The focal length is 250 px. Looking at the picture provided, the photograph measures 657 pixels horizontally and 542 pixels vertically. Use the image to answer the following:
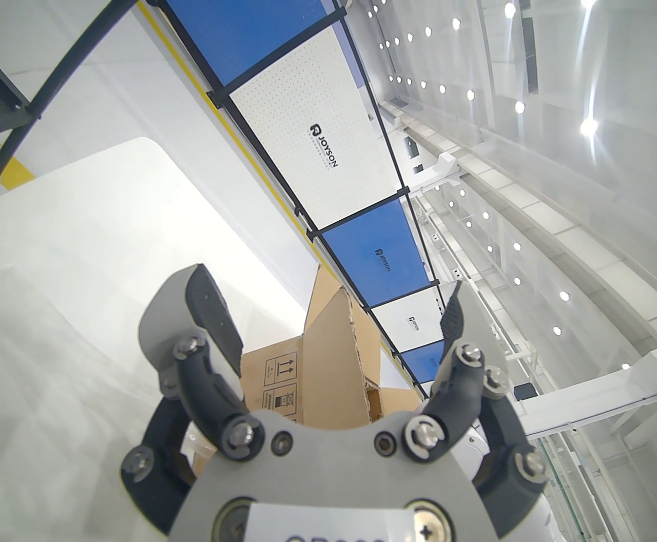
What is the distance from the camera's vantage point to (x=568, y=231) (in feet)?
15.993

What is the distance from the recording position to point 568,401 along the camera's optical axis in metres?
4.442

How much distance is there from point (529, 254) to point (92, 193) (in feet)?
24.761

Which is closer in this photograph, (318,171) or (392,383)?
(318,171)

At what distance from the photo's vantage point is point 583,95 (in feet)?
11.662

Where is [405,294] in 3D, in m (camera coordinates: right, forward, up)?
(0.987, 3.427, -0.326)

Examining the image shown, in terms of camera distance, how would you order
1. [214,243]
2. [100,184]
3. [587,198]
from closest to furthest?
[100,184], [214,243], [587,198]

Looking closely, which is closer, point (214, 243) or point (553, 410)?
point (214, 243)

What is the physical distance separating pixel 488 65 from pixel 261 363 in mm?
7587

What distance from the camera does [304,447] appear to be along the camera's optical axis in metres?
0.058

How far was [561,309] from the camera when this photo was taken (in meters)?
5.509

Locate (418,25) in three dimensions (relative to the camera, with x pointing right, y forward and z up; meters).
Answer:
(2.030, 5.603, 6.048)

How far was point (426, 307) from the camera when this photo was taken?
11.786ft

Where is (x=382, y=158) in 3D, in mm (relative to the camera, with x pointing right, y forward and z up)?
(442, 2267, 1049)

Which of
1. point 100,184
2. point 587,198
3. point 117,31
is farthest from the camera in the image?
point 587,198

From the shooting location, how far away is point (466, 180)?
6.900 metres

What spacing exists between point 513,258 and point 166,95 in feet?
25.588

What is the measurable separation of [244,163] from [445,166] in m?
6.239

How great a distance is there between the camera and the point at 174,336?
0.079 m

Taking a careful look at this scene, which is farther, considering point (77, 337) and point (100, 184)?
point (100, 184)

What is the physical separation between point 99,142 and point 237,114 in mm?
1359

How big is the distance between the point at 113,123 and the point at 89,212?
1154 millimetres

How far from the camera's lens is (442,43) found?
224.72 inches
